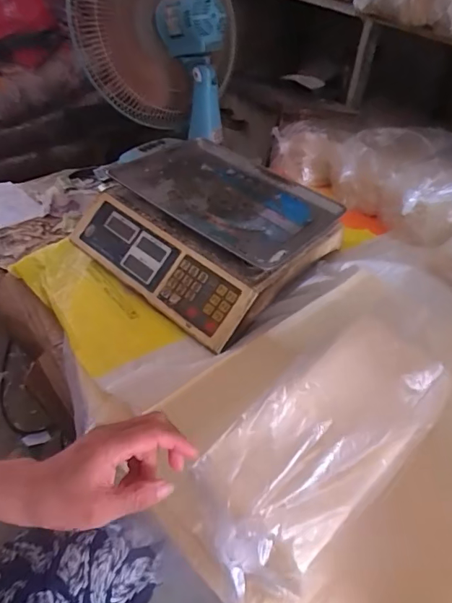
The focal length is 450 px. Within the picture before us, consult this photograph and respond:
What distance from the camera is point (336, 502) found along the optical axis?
36.5cm

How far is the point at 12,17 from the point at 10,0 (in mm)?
70

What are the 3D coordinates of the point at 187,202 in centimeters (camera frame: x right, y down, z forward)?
(-6.0, -15.6, 69.5)

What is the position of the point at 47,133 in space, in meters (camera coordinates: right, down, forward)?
(-0.687, -0.646, 1.697)

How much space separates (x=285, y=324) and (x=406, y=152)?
497 millimetres

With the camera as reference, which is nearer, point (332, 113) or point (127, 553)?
point (127, 553)

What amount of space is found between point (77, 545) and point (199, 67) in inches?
33.44

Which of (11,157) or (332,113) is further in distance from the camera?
(11,157)

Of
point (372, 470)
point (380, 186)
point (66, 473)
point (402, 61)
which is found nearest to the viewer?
point (66, 473)

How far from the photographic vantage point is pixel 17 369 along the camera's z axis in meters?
1.140

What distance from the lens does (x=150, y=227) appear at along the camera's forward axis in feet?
2.234

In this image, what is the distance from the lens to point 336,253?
0.762 meters

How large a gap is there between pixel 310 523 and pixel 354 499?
45 millimetres

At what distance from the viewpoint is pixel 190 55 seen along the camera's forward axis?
87.8 centimetres

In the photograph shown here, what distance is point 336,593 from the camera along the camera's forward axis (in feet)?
1.322

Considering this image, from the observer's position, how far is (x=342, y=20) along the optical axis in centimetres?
144.5

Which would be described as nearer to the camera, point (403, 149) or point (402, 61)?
point (403, 149)

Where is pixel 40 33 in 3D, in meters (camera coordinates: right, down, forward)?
(-0.673, -0.970, 1.575)

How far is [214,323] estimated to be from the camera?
0.608m

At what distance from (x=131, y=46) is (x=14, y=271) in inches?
22.94

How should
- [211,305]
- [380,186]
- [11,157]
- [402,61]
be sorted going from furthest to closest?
[11,157] > [402,61] > [380,186] > [211,305]

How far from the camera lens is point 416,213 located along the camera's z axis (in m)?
0.803

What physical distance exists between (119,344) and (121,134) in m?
1.331
